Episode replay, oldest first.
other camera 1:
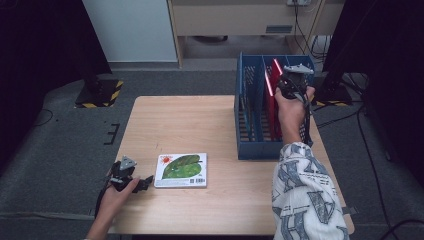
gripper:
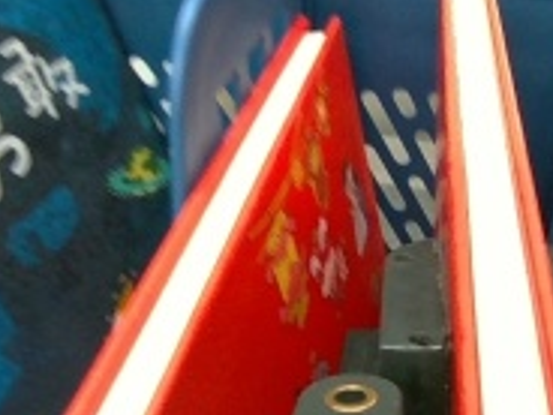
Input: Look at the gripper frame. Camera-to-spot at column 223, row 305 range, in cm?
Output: 8.7 centimetres
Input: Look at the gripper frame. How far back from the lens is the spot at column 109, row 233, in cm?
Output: 20.4 centimetres
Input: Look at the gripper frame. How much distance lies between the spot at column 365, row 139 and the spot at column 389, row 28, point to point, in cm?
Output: 3.8 centimetres
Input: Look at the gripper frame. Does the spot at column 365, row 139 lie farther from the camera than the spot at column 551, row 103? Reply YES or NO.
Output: YES
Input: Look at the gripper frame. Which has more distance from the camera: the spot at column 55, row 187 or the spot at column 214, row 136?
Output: the spot at column 55, row 187
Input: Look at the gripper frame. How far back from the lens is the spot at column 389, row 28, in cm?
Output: 18.3 centimetres
